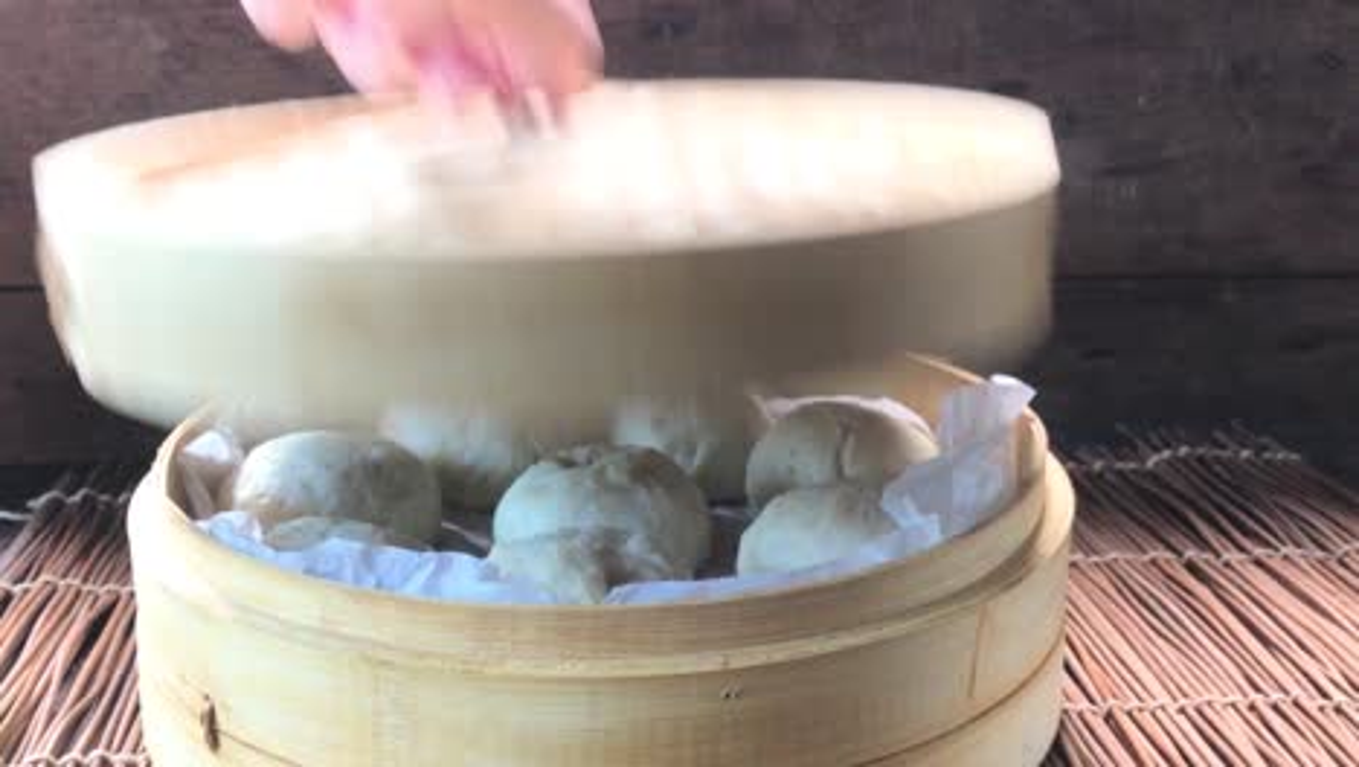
The vector from point <924, 640> to the round wooden lid at <541, 248> has a length of 179 millimeters.
Looking at the steamed bun at <335, 483> and the round wooden lid at <541, 248>, the camera sits closer to the round wooden lid.
Point <175, 4> appears at a camera distance of 858 millimeters.
Measured from the camera, point <924, 640> is 602 millimeters away.
Point <1162, 268> sits 912 millimeters from the camera.
Point <1343, 291> appears at a camera distance of 921 millimeters.
